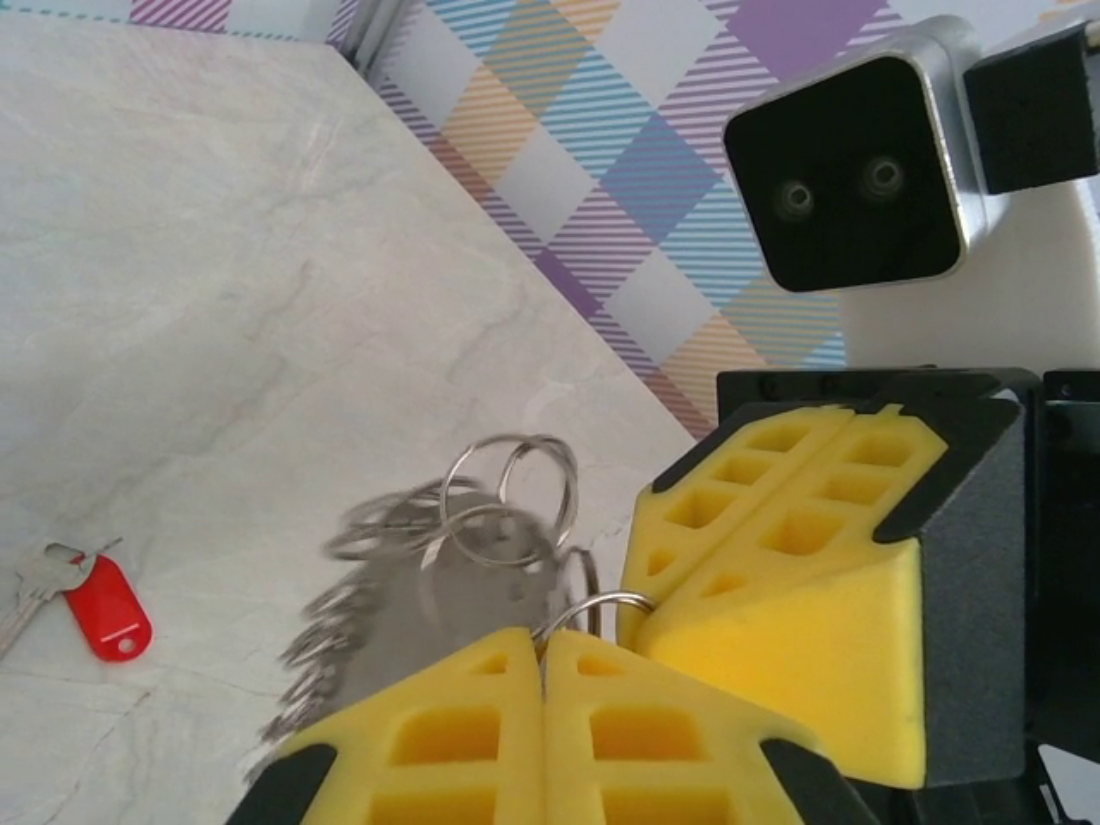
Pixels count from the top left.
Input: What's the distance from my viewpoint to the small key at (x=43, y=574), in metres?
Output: Its depth is about 0.268m.
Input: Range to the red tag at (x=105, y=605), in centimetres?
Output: About 27.3cm.
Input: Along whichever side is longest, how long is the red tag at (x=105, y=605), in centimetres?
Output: Around 3.8cm long.
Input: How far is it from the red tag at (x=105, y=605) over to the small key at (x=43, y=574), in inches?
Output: My estimate is 1.0in.
